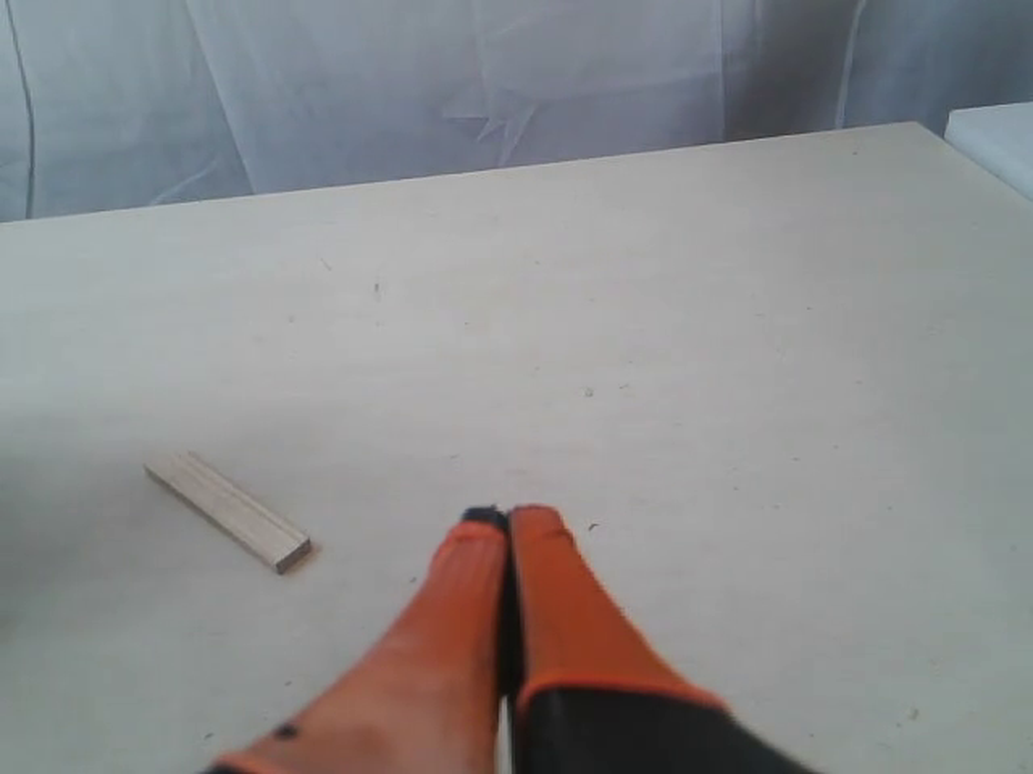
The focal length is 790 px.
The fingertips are 16.8 cm off the table.
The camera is 26.5 cm above the table.
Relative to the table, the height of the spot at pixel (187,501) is 0.0 cm.
